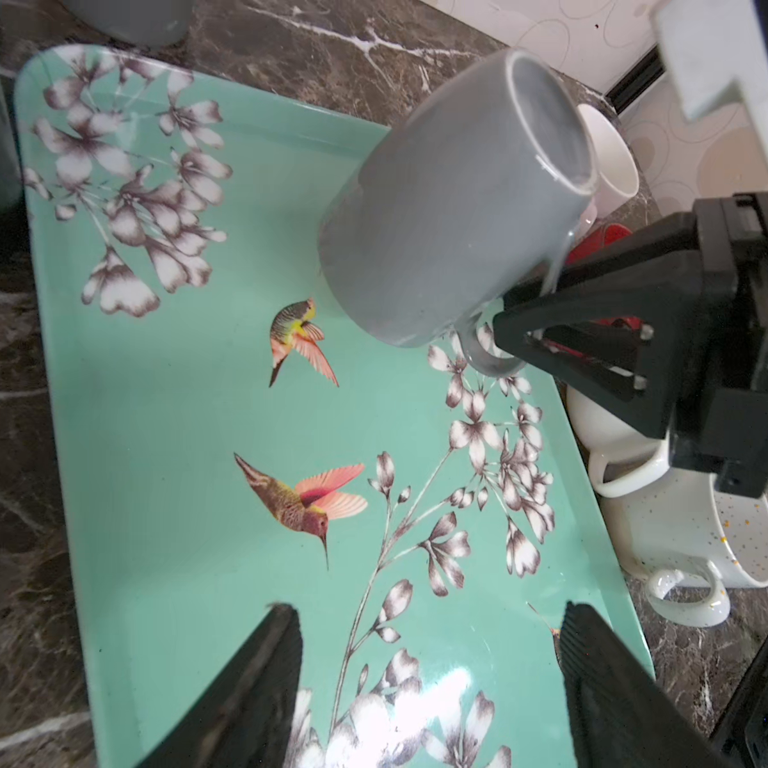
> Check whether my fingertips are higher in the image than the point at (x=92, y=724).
Yes
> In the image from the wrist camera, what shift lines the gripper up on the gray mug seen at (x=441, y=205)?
Right 3mm, up 71mm
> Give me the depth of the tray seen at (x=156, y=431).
194mm
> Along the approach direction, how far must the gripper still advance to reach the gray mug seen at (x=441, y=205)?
104mm
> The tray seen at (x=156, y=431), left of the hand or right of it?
Left
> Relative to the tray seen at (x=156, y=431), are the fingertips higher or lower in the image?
Lower
